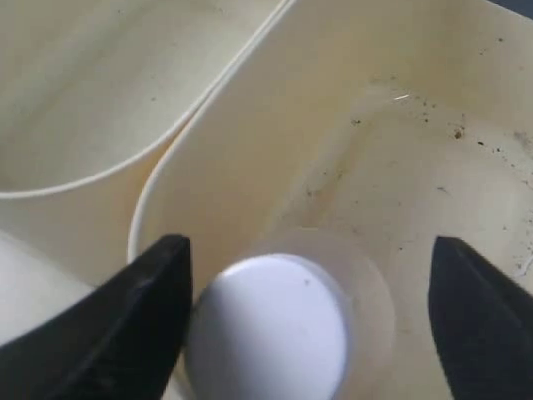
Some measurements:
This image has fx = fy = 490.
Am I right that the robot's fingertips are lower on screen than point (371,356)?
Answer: no
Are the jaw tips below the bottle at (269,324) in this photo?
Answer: no
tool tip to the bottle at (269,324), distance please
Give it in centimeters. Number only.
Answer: 2.4
